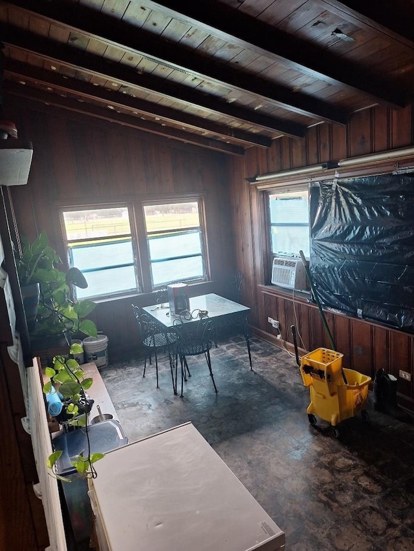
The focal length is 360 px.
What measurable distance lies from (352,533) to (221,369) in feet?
7.66

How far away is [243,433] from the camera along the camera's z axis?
305 cm

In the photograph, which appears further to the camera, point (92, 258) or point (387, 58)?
point (92, 258)

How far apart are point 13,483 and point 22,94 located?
13.8 ft

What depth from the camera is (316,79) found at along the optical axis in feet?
8.56

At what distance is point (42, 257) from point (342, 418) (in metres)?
2.55

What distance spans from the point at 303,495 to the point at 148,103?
3786mm

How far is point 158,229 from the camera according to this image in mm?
5105

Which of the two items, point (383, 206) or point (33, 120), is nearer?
point (383, 206)

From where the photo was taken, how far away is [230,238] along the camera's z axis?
559 cm

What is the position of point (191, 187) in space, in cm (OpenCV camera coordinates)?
(-23, -127, 519)

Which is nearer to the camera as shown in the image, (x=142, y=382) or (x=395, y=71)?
(x=395, y=71)

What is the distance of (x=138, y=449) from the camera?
1.41 metres

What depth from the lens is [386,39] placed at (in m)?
2.00

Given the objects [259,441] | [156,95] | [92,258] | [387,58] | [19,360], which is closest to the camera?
[19,360]

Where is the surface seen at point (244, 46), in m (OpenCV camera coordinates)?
(0.23, -1.39, 2.18)

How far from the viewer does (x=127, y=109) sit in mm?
3963

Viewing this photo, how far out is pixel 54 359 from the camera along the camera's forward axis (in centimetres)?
155

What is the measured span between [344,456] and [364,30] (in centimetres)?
280

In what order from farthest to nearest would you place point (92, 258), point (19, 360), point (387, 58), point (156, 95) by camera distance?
point (92, 258) → point (156, 95) → point (387, 58) → point (19, 360)

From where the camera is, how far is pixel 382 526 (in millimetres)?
2090

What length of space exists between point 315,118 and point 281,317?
2.44 meters

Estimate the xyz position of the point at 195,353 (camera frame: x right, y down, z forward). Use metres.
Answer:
(-0.12, 0.80, 3.72)
